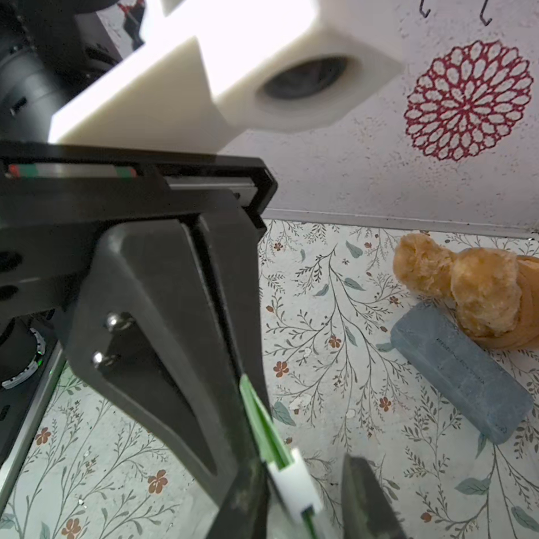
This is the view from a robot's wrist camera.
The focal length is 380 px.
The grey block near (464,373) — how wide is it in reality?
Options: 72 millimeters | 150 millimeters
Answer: 72 millimeters
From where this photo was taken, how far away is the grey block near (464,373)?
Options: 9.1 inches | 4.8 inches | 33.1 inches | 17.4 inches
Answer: 17.4 inches
